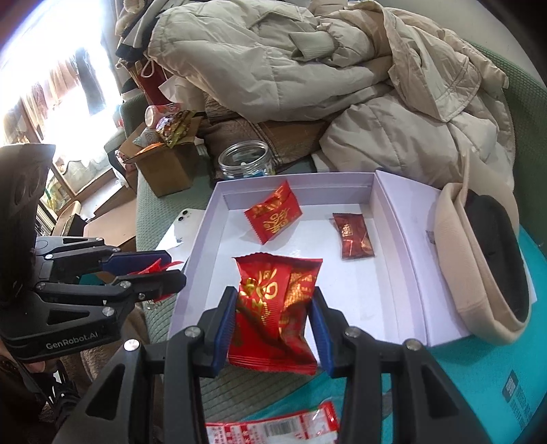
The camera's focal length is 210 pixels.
Prompt: Would a robot that picked up the bright red packet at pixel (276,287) and carried it to the slim red snack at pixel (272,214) need to move it farther from the camera or closer to the camera?
Response: Farther.

Prompt: The slim red snack doesn't move. Which direction in the frame, up or down, does the bright red packet have to travel to reach it?
Response: Up.

Prompt: Given a 2.5cm finger opening, is the slim red snack too wide? Reply YES or NO.
Response: YES.

